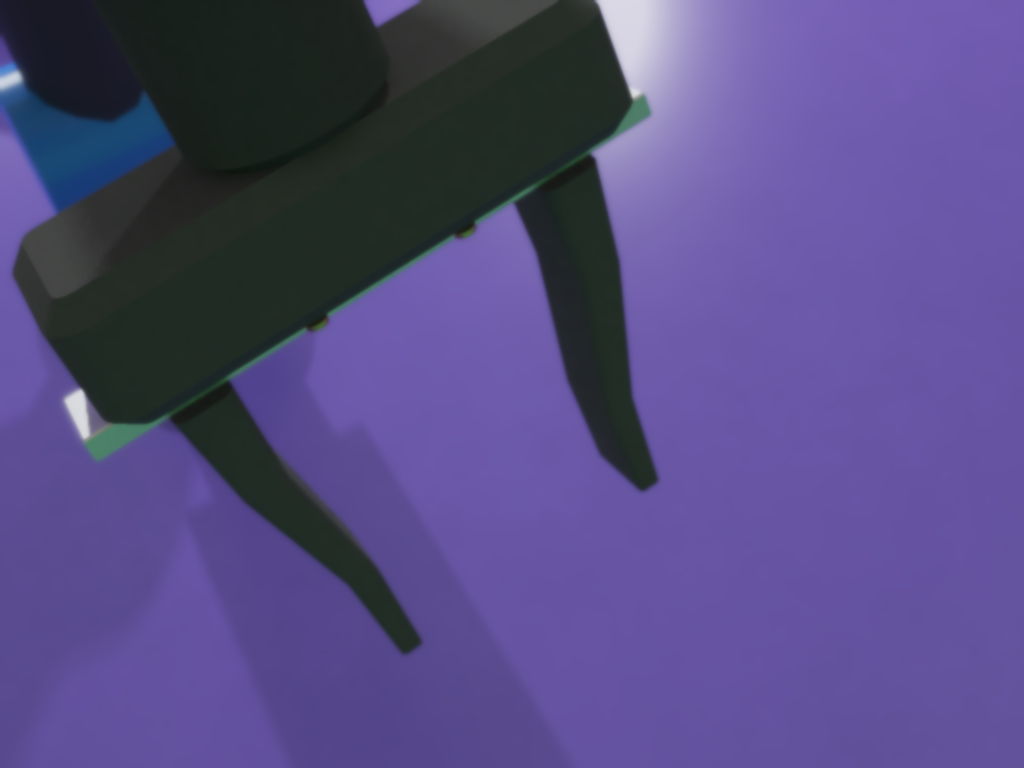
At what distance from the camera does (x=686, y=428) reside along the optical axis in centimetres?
77.8

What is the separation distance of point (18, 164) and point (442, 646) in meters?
0.424

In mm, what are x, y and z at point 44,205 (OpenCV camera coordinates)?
(-284, -108, 885)

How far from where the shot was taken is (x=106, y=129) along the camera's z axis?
0.719 m

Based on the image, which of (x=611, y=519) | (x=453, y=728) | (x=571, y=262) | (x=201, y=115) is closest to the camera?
(x=201, y=115)

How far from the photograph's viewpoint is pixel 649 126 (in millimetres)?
896

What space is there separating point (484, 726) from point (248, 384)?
0.783ft

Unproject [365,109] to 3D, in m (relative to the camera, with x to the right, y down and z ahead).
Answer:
(-0.027, -0.050, 0.264)

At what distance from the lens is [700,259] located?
2.753 ft

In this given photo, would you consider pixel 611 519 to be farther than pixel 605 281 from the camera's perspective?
Yes

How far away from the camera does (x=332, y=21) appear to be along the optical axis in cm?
25.3

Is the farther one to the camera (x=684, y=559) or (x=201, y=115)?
(x=684, y=559)

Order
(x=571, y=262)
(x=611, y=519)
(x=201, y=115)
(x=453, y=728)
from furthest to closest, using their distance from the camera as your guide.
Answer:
(x=611, y=519)
(x=453, y=728)
(x=571, y=262)
(x=201, y=115)

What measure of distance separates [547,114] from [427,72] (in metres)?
0.024

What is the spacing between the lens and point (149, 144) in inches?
28.77

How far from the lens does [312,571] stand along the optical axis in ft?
2.438

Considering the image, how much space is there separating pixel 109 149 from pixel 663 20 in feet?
1.284

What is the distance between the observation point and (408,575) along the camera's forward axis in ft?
2.426

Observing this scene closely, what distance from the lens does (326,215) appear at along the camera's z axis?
0.263 metres

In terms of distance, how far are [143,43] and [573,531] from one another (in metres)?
0.527

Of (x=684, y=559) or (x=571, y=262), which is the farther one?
(x=684, y=559)

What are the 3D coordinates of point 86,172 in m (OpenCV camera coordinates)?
(-0.211, -0.105, 0.723)

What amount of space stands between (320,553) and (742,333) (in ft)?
1.751
